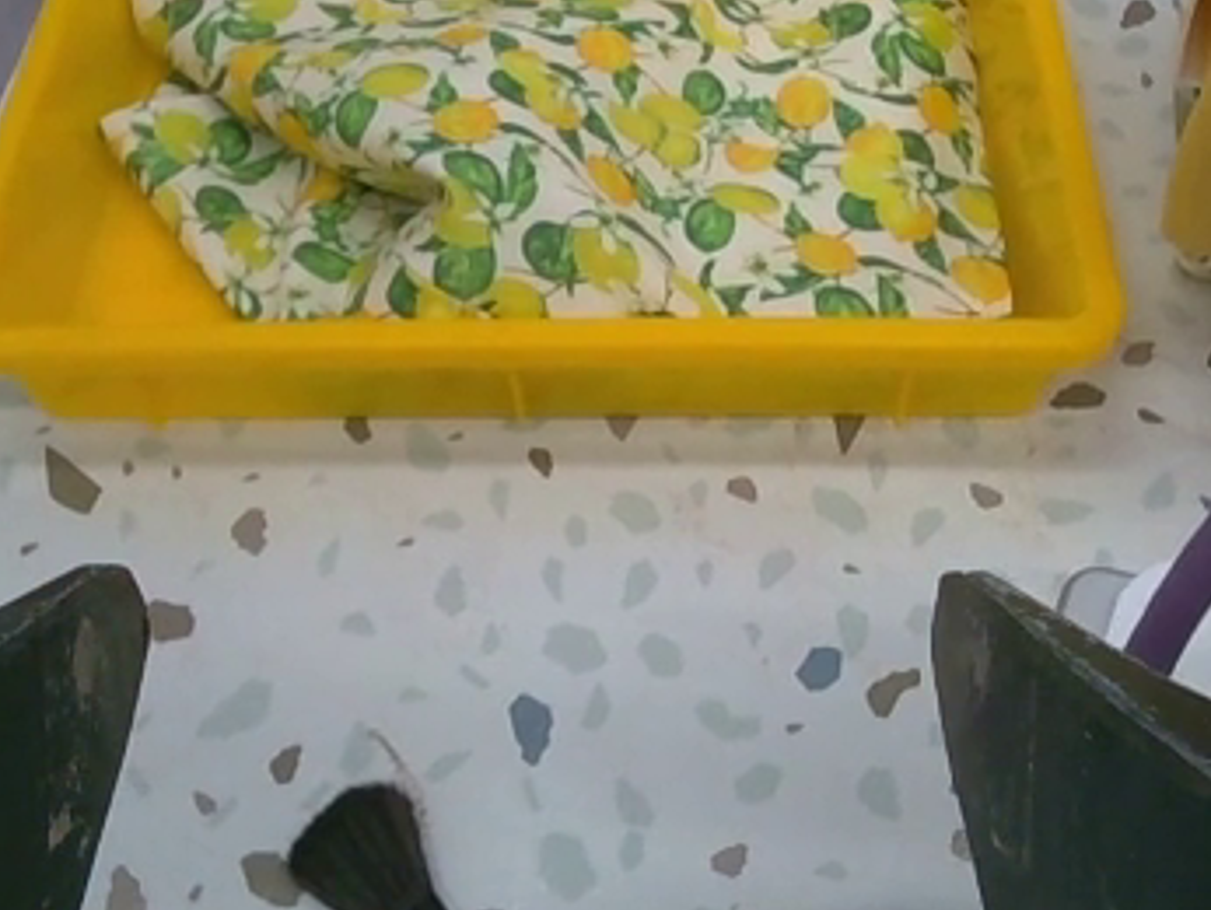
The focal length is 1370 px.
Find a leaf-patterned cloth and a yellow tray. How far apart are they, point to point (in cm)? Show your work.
Leaf-patterned cloth: at (404, 120), depth: about 45.3 cm
Yellow tray: at (71, 295), depth: about 49.6 cm
Gap across the image: about 13.9 cm
Depth gap = 49.6 - 45.3 = 4.3 cm
Straight-line distance = sqrt(gap across the image^2 + depth gap^2) = sqrt(13.9^2 + 4.3^2) = 14.5 cm
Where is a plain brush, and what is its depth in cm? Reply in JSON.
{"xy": [358, 855], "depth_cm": 38.0}
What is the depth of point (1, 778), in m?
0.113
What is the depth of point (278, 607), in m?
0.435
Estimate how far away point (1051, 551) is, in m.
0.433
